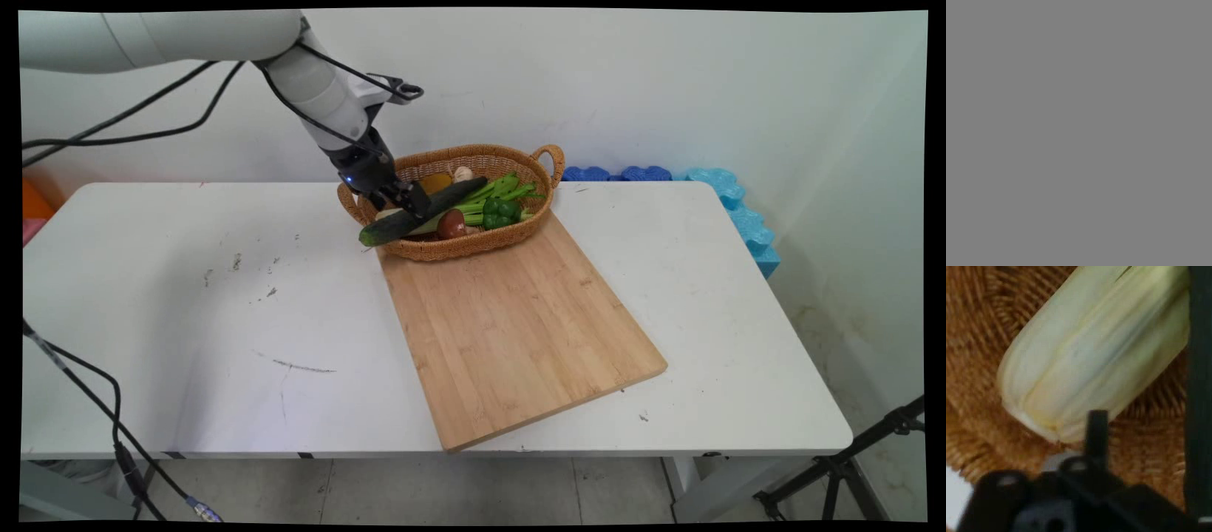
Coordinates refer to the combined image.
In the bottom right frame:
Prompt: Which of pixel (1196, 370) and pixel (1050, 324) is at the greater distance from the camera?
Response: pixel (1050, 324)

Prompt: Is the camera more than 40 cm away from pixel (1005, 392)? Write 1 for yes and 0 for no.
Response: 0

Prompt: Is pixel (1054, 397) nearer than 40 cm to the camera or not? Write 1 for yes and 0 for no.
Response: 1

